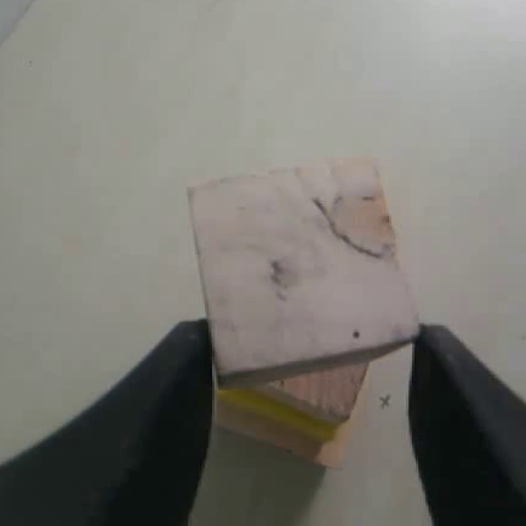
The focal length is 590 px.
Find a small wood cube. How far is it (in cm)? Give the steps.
Location: (307, 292)
Endpoints: (204, 287), (395, 255)
Size in the image = sqrt((395 - 204)^2 + (287 - 255)^2) = 194 px
True size ≈ 3.7 cm
Depth = focal length * true size / size in the image = 590 * 3.7 / 194 = 11.3 cm
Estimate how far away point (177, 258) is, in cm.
42.0
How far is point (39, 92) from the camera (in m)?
0.46
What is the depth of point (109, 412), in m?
0.08
